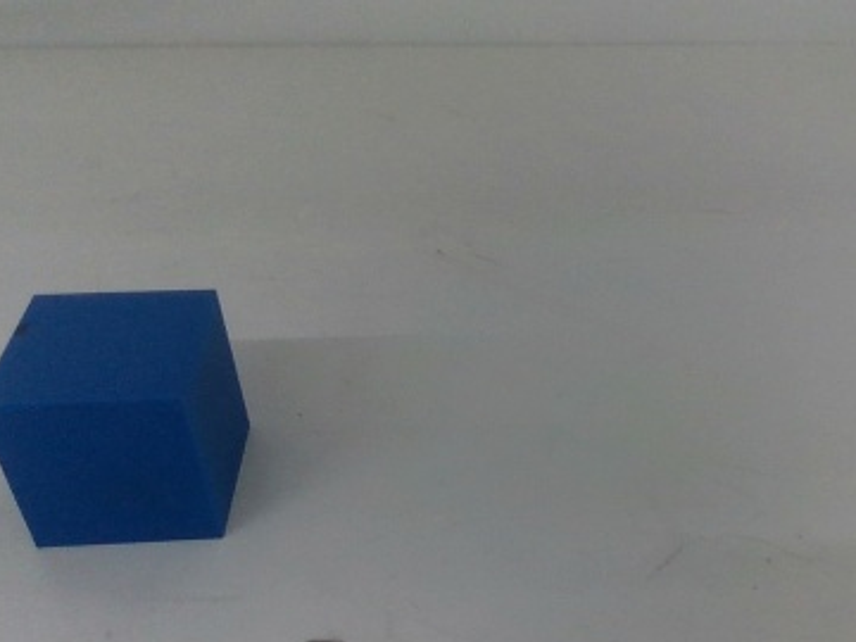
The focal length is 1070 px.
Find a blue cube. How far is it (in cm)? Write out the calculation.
Location: (117, 417)
Edges: (106, 294), (117, 543)
Apparent size = √((117 − 106)² + (543 − 294)²) = 249 px
Actual size ≈ 7.0 cm
Distance from the camera = focal length × actual size / apparent size = 1070 × 7.0 / 249 = 30.1 cm
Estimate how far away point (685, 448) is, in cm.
33.9
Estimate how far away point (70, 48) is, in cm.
58.1
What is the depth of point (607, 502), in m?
0.32
